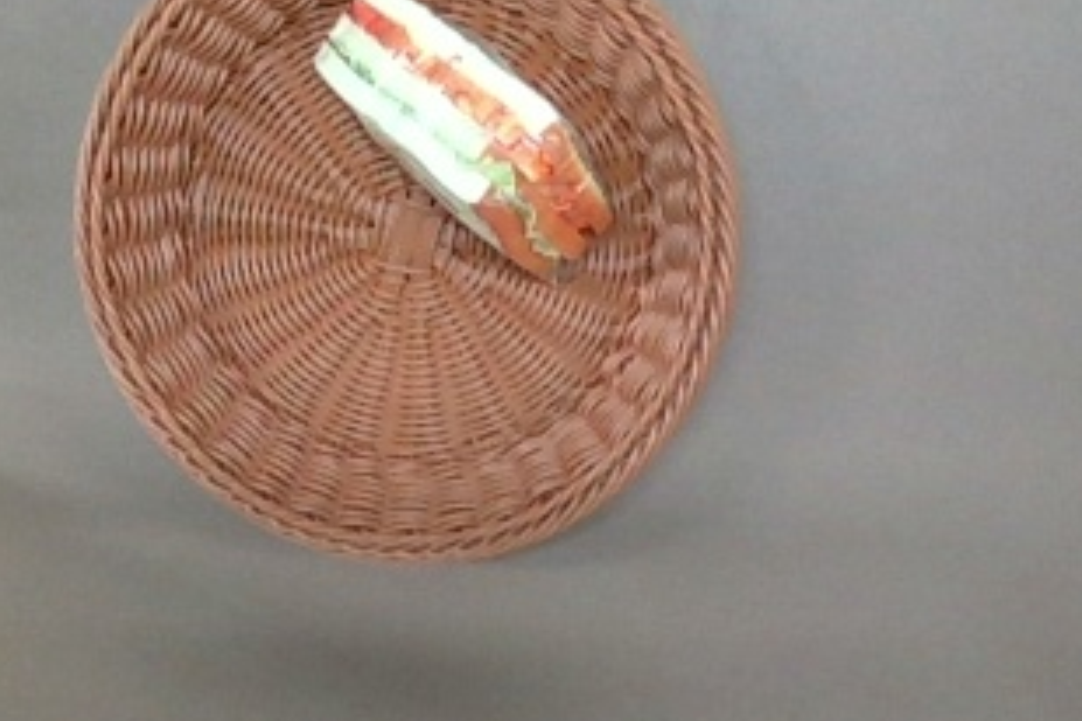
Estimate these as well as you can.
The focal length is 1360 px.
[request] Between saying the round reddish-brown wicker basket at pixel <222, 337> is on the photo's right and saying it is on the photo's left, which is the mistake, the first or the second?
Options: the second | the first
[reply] the first
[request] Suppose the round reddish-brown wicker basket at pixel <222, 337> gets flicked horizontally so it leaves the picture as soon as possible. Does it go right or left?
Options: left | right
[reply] left
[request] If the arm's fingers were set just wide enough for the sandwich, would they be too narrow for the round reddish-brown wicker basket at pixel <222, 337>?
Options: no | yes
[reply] yes
